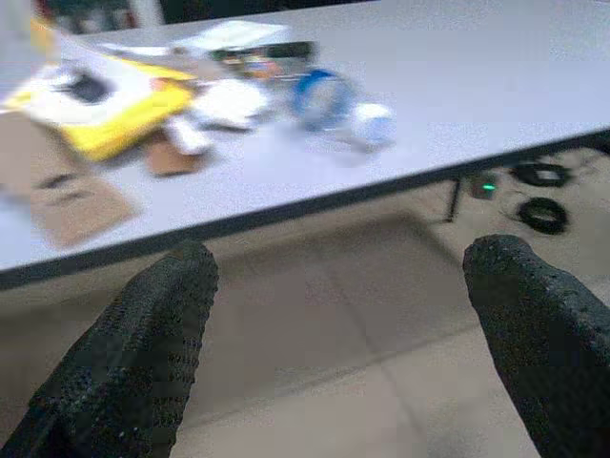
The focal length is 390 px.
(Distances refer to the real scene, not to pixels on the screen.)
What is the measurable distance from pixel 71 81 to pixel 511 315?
442 mm

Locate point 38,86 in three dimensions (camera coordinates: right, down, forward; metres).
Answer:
(-0.271, -0.142, 0.393)

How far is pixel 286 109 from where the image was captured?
0.41m

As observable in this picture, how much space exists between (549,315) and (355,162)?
0.27 m

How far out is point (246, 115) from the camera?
362 mm

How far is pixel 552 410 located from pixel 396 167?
0.27m

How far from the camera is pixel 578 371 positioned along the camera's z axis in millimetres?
62

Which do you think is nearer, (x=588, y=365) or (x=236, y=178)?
(x=588, y=365)

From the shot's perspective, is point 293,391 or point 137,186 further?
point 293,391

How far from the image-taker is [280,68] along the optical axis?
44.4 cm

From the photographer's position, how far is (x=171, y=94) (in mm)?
350

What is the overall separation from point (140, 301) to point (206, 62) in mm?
435

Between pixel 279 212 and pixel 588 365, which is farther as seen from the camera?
pixel 279 212

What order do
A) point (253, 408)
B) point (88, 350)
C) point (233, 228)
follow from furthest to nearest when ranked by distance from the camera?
point (253, 408), point (233, 228), point (88, 350)

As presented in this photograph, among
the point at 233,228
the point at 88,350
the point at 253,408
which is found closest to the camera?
the point at 88,350

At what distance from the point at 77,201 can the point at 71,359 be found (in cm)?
27.1

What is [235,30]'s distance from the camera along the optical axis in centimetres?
58.6

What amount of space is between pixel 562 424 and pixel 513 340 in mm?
17

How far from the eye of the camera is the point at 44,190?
0.29 meters

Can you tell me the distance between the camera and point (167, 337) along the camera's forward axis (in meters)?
0.07

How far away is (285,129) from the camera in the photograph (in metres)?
0.38

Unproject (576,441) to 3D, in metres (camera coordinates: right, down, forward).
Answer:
(0.047, 0.037, 0.067)

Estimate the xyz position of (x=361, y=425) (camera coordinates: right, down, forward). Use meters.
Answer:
(0.120, 0.426, 0.827)
